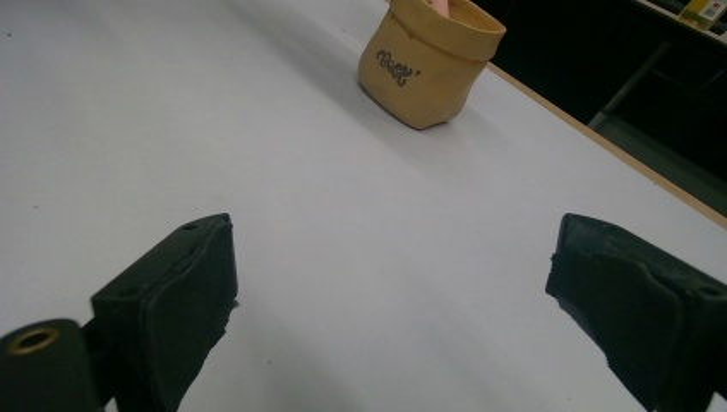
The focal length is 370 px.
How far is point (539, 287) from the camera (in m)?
0.195
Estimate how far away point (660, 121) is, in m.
1.370
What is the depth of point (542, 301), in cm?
18.9
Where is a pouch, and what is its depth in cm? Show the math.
Pixel: (427, 55)
Opposite edges: (379, 27), (473, 84)
Span in the image = sqrt((473 - 379)^2 + (84 - 27)^2) = 110 px
Actual span ≈ 7.6 cm
Depth = focal length * actual span / span in the image = 370 * 7.6 / 110 = 25.6 cm
